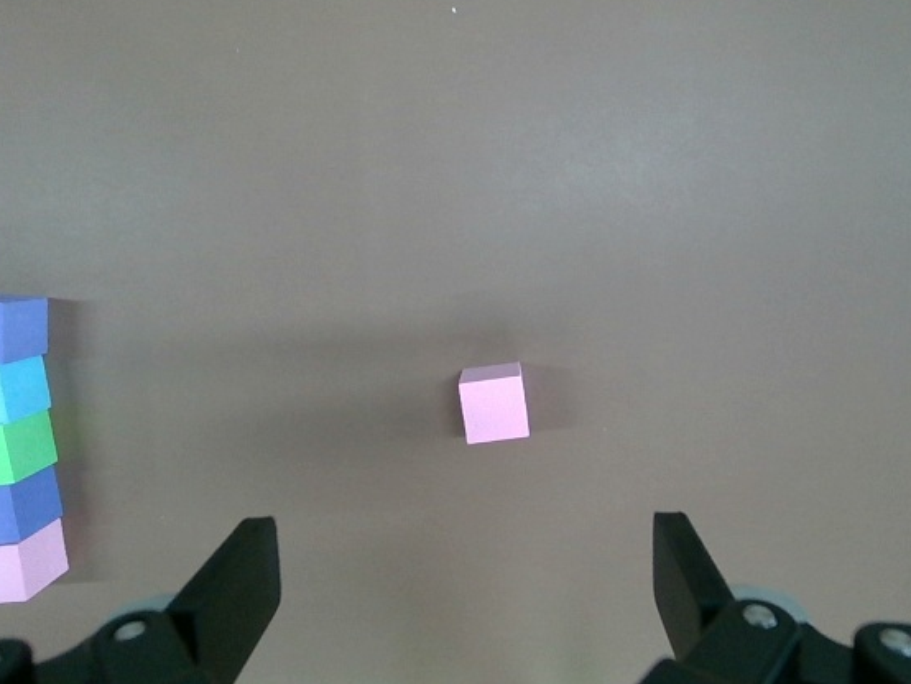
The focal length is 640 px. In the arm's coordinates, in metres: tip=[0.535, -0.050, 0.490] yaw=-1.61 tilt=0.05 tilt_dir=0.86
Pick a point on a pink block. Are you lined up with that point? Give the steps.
Pink block: pixel (492, 388)
Where the gripper would land: (513, 311)
Error right in the image ≈ -0.018 m
Error up in the image ≈ -0.068 m
Image right, in the arm's axes = (cos(yaw), sin(yaw)) = (cos(-1.61), sin(-1.61)) = (-0.039, -0.999)
Image up, in the arm's axes = (-sin(yaw), cos(yaw)) = (0.999, -0.039)
Move = error right * image right + error up * image up = -0.018 * (-0.039, -0.999) + (-0.068) * (0.999, -0.039) = (-0.067, 0.021) m
Target = tip + move = (0.535, -0.050) + (-0.067, 0.021) = (0.468, -0.029) m
Distance to move = sqrt((-0.067)^2 + 0.021^2) = 0.070 m
Lined up (within 0.02 m)? 0.070 >= 0.02, so no
